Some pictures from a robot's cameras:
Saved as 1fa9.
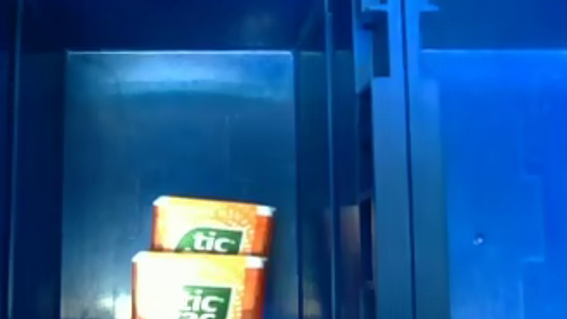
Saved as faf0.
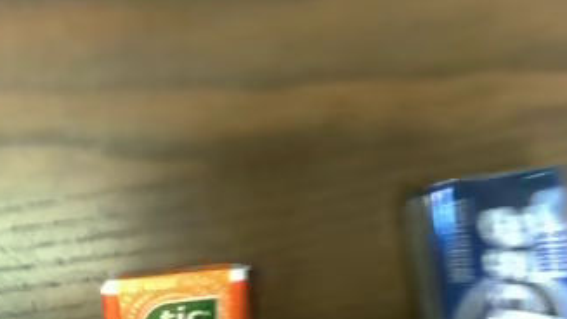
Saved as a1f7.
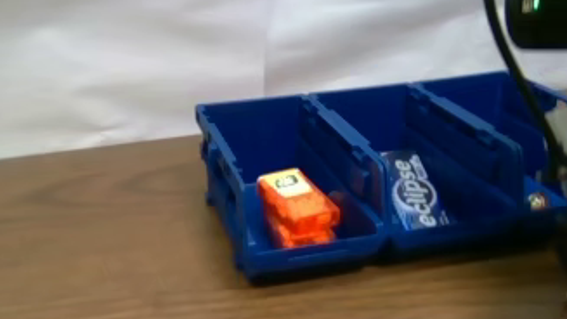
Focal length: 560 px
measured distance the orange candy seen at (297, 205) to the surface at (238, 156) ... 5 in.
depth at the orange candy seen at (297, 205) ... 16 in.
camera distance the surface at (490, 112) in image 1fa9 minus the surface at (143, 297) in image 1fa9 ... 3 in.
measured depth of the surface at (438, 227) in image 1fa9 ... 5 in.
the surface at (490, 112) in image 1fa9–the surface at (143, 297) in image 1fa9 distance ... 5 in.
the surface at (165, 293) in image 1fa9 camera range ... 5 in.
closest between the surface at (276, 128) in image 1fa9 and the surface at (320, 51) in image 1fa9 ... The surface at (320, 51) in image 1fa9.
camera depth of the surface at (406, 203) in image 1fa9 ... 5 in.
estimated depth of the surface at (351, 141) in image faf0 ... 7 in.
